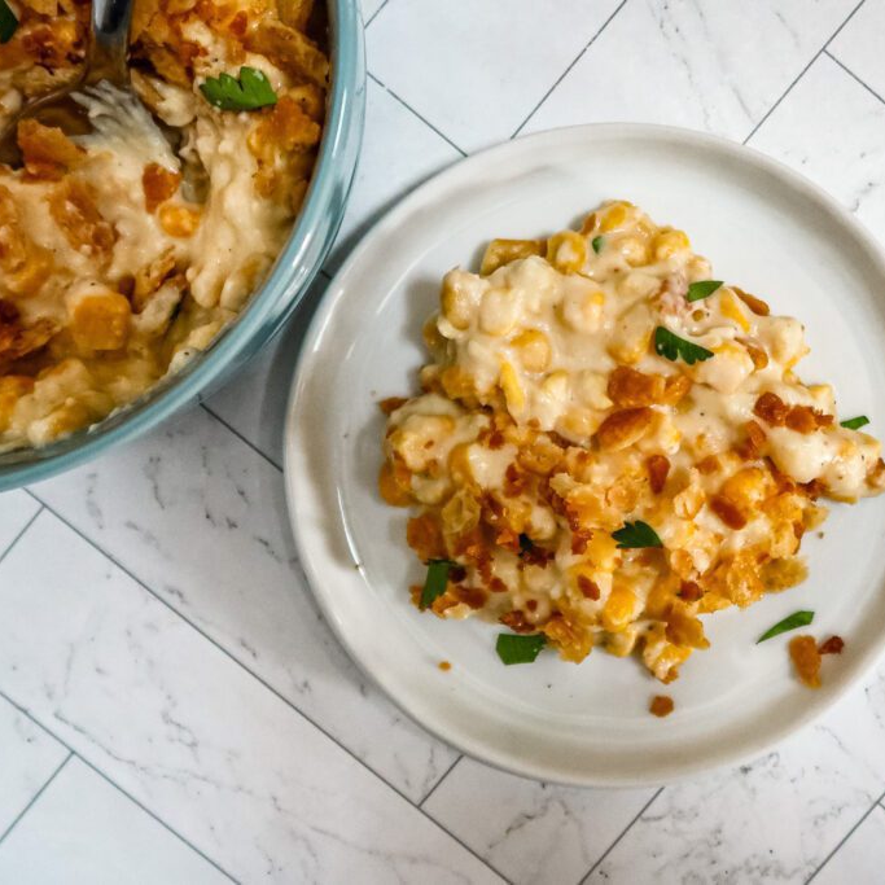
Operator: What's the depth to the white plate at 605,687 in cm?
Robot: 43.7 centimetres
Operator: Guess how far the cheesy corn casserole at 614,445 is from the lens. In cm, please.
Robot: 39.1 centimetres
Operator: I need to know: is the point at 204,543 over 30 centimetres from the camera?
Robot: yes
Operator: Would the point at 677,667 be more than 80 centimetres from the camera in this shot?
Robot: no
Operator: How far apart, point to point, are the white plate at 605,687 and the cheesy corn casserole at 614,445 in cm?
Robot: 9.2 centimetres
